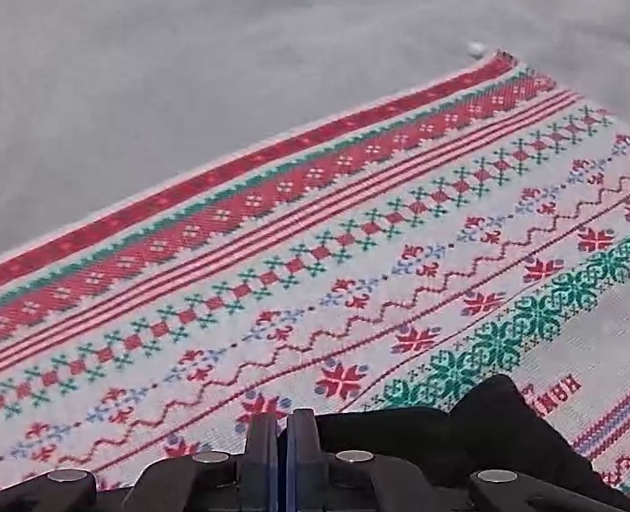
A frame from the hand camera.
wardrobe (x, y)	wardrobe not found
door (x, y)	no door in this image
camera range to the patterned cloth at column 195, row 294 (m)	0.234
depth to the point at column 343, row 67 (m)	0.336
